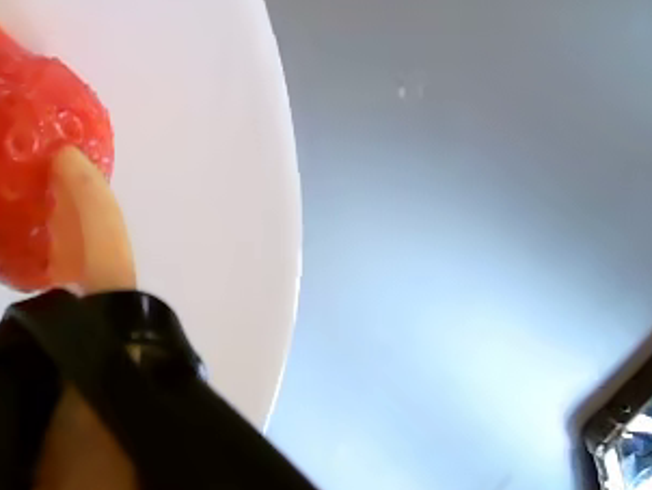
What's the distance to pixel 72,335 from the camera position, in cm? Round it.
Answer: 13 cm
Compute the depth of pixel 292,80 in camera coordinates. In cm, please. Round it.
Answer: 25 cm
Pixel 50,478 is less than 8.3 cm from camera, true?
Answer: Nope
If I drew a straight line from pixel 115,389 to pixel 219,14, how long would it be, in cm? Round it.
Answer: 12 cm
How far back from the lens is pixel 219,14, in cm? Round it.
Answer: 23 cm
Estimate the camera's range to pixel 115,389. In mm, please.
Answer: 117 mm
